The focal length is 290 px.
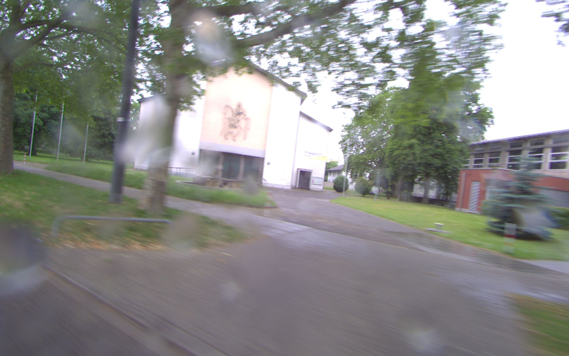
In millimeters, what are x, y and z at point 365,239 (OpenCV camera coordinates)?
(2355, 1534, 8671)

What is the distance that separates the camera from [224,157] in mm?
37222

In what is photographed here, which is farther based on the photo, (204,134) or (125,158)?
(204,134)

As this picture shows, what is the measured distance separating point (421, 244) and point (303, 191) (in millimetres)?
28548

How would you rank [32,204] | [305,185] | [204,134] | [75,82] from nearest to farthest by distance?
1. [32,204]
2. [75,82]
3. [204,134]
4. [305,185]

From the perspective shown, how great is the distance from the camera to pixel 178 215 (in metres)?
7.69

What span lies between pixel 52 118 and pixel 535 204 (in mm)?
55838

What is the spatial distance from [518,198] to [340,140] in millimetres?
48041

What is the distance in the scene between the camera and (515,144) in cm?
3212

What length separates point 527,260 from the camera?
841cm

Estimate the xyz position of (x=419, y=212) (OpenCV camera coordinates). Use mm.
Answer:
(9346, 1779, 20511)

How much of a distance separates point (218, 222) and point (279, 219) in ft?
9.98

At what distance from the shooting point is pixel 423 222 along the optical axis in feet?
50.4

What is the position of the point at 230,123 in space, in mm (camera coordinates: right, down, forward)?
(-6900, -7475, 36641)

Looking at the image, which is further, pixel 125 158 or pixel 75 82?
pixel 75 82

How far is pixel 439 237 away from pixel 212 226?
907 cm

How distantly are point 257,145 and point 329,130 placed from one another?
46.0 ft

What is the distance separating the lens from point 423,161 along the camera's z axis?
30538mm

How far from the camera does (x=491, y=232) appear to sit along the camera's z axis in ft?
43.9

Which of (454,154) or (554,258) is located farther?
(454,154)

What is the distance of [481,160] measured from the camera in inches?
1601

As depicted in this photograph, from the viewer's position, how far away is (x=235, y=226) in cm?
808

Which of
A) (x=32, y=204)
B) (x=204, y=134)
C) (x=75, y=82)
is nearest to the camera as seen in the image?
(x=32, y=204)
